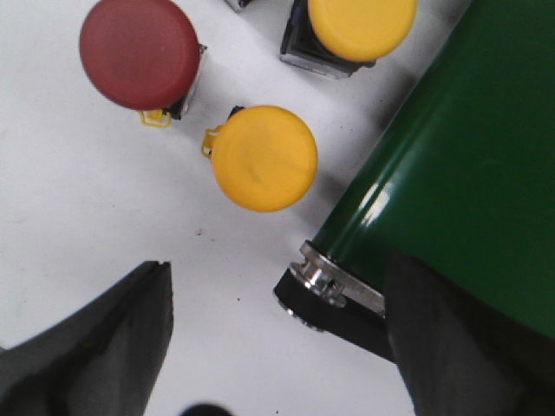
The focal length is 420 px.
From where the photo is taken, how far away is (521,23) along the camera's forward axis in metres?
0.16

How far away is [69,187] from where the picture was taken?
215 millimetres

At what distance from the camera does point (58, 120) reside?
0.21 m

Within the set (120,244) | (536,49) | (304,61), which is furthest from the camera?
(120,244)

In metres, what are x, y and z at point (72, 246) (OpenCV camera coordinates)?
(-0.106, 0.030, 0.220)

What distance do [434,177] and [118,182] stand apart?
151 millimetres

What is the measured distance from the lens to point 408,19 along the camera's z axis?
0.489 feet

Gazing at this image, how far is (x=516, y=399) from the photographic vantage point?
0.211 feet

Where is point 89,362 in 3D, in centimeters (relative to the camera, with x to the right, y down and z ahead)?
(-3.0, 2.8, 6.9)

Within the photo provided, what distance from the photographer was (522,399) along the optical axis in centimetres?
6.3

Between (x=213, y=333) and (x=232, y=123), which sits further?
(x=213, y=333)

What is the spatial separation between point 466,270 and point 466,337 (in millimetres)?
99

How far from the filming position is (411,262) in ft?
0.37

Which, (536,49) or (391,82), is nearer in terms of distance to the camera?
(536,49)

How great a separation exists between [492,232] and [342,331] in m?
0.07

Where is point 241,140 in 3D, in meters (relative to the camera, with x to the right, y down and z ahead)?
(-0.013, -0.017, 0.148)

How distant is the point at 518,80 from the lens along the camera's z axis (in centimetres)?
16.2

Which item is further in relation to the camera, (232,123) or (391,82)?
(391,82)

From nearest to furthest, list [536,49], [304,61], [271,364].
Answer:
[536,49] → [304,61] → [271,364]

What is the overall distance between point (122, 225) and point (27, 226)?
0.05 metres

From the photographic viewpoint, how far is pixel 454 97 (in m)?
0.16

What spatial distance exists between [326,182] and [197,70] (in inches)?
4.20

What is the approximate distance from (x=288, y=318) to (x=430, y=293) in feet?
0.51
